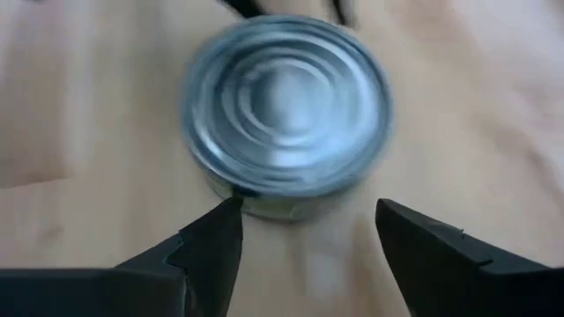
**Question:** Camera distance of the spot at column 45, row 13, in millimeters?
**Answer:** About 157 millimeters.

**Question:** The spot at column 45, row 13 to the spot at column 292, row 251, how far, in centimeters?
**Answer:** ~18.4 centimeters

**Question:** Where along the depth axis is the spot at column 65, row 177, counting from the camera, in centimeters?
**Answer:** It's about 12.2 centimeters away.

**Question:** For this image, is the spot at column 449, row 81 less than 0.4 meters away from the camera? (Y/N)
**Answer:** Y

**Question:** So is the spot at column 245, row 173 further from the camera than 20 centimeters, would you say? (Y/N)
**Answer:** N

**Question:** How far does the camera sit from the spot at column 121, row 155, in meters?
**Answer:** It's 0.127 meters away.

